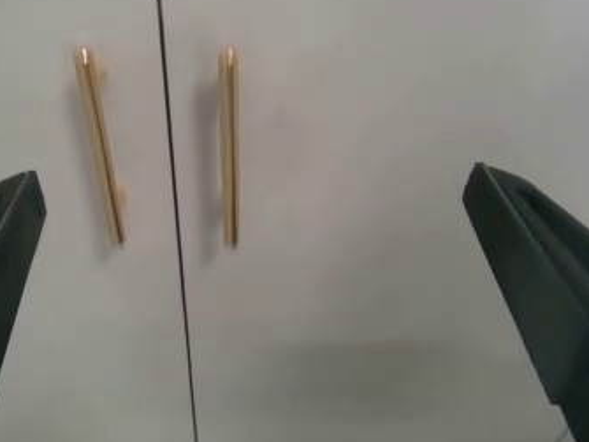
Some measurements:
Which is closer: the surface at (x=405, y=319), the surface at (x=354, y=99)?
the surface at (x=354, y=99)
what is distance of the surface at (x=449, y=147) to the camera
39.7 centimetres
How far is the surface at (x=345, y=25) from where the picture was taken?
32.7 centimetres
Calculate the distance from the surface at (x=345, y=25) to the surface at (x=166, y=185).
16.1 centimetres
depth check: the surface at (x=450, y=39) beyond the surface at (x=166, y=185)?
no
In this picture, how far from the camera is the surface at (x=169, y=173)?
38.8 centimetres
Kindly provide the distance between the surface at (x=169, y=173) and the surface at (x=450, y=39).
19.4 centimetres
